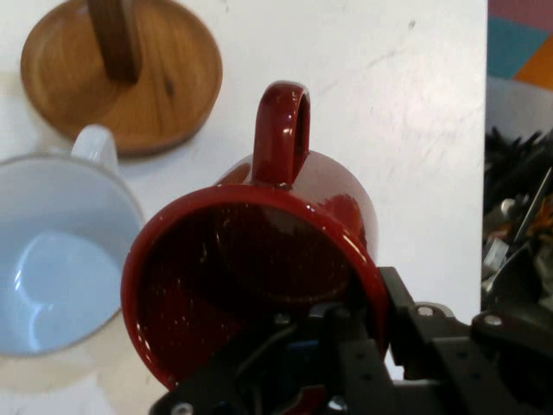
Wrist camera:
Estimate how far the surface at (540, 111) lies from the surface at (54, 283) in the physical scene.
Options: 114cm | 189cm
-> 114cm
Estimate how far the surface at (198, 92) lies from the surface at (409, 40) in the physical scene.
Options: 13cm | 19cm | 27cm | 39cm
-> 19cm
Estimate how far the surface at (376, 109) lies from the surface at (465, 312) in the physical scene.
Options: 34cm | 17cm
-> 17cm
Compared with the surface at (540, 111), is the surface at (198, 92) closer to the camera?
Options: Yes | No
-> Yes
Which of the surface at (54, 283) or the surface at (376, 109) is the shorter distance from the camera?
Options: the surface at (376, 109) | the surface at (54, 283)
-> the surface at (54, 283)
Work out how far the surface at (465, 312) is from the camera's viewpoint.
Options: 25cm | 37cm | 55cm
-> 37cm
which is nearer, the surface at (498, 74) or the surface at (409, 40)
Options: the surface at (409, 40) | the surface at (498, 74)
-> the surface at (409, 40)
